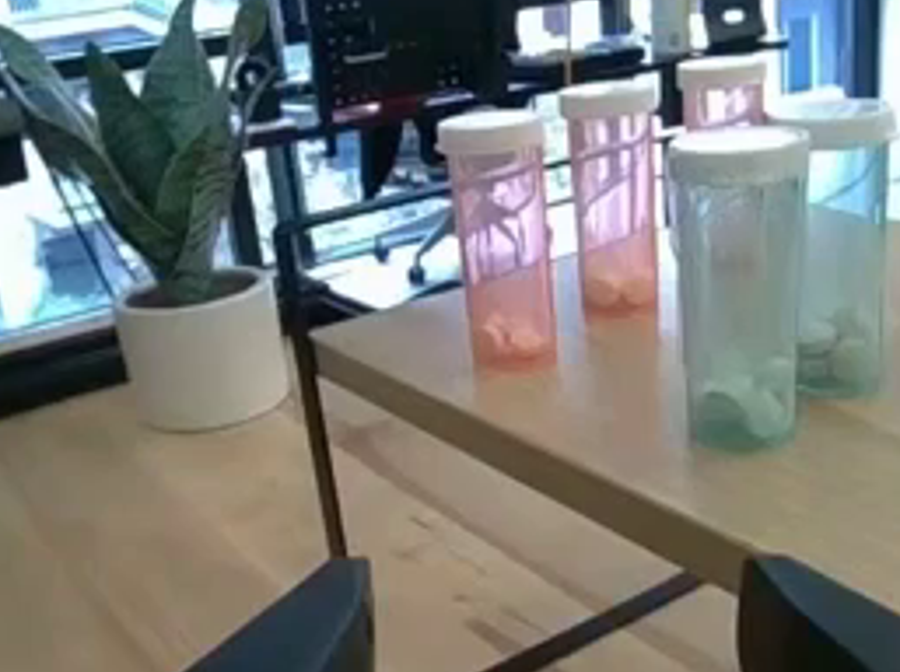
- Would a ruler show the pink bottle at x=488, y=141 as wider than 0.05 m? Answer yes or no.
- No.
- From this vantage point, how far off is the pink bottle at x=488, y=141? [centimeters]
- Roughly 26.8 cm.
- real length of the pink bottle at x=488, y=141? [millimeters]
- Roughly 64 mm.
